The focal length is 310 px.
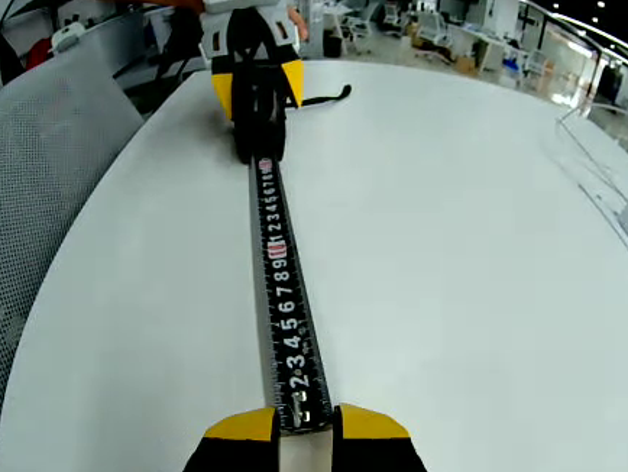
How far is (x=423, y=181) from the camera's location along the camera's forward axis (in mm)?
259

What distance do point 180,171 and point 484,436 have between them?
0.304 meters

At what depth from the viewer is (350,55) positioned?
324.7 centimetres

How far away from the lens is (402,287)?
179 mm

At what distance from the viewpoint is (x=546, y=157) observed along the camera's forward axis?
1.116ft

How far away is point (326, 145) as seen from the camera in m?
0.293

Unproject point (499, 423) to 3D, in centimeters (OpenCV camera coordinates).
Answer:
(9.9, 9.7, 11.7)

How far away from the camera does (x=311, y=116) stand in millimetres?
345

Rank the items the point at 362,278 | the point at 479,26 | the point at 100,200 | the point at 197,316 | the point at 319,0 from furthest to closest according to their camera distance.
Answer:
the point at 479,26, the point at 319,0, the point at 100,200, the point at 362,278, the point at 197,316

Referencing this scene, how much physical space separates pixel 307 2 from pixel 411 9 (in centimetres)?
460.0

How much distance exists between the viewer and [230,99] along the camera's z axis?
25.9 centimetres

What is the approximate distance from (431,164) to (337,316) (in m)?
0.195

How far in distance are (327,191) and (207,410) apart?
6.99 inches

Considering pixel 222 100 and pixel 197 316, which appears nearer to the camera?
pixel 197 316

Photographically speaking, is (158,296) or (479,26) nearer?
(158,296)

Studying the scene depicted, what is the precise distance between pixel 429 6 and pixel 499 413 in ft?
18.759

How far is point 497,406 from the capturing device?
124 millimetres

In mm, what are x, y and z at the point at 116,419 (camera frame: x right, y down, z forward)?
(-101, 92, 112)

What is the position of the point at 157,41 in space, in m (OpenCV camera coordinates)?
(-0.673, -0.862, 1.011)

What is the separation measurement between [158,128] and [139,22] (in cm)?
112.6

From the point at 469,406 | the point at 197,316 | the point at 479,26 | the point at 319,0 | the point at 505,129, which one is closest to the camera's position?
the point at 469,406

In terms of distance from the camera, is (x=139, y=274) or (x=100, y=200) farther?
(x=100, y=200)

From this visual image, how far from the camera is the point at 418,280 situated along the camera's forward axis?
18.3 centimetres
